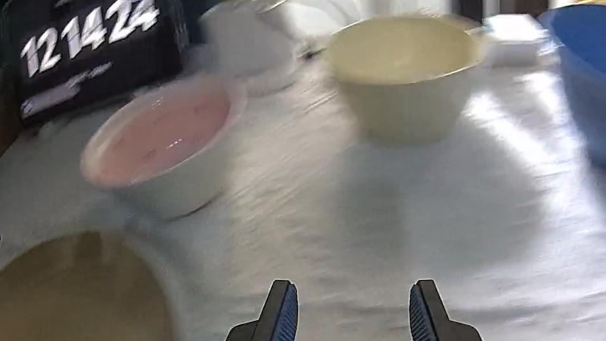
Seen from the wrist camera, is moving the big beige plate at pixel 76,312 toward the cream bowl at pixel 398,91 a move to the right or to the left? right
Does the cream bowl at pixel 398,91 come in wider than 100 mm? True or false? false
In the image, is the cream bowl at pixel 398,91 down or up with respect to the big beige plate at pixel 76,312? up
